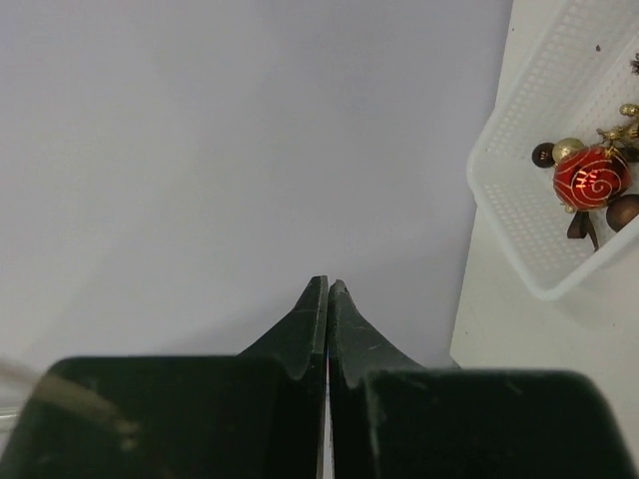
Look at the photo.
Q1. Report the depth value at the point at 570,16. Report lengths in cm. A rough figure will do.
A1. 45 cm.

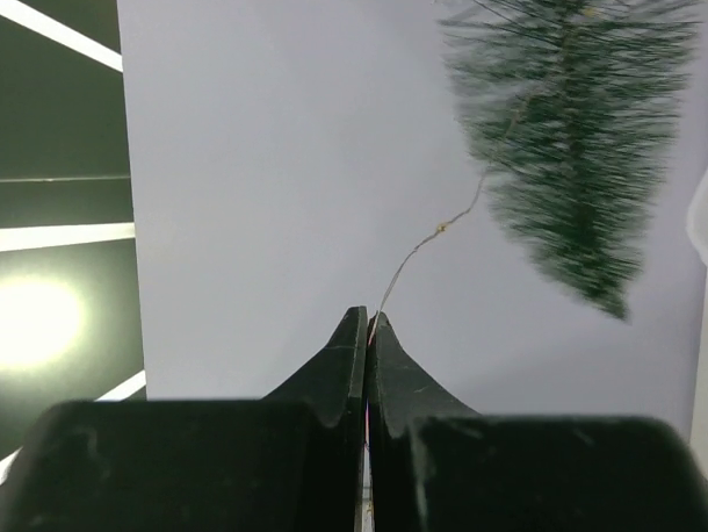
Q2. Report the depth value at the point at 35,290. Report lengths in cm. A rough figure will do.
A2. 194 cm.

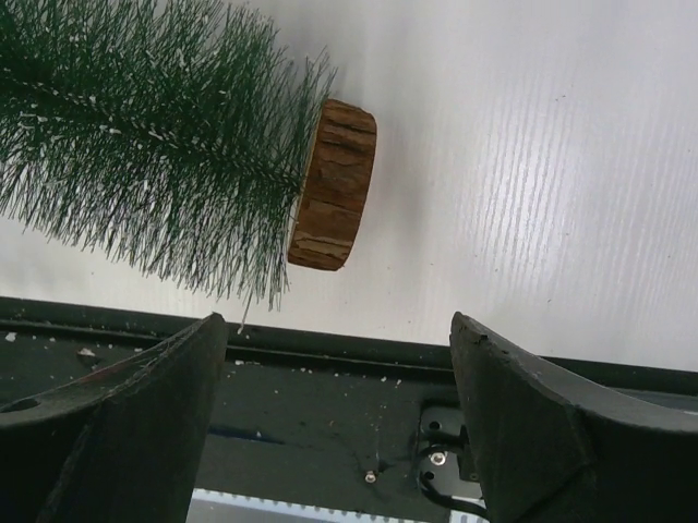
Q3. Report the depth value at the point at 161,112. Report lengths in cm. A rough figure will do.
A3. 20 cm.

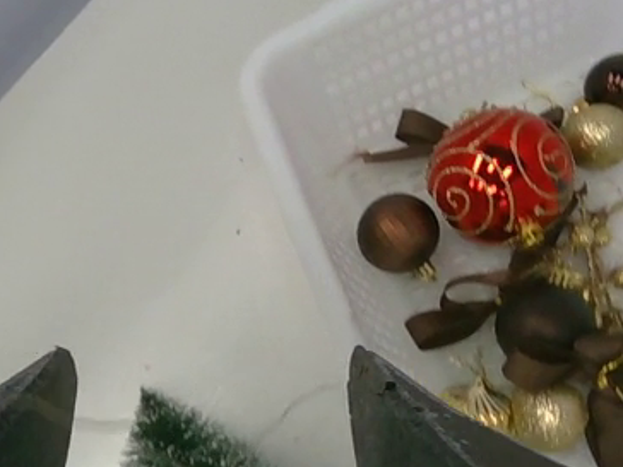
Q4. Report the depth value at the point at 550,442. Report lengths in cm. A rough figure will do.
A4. 34 cm.

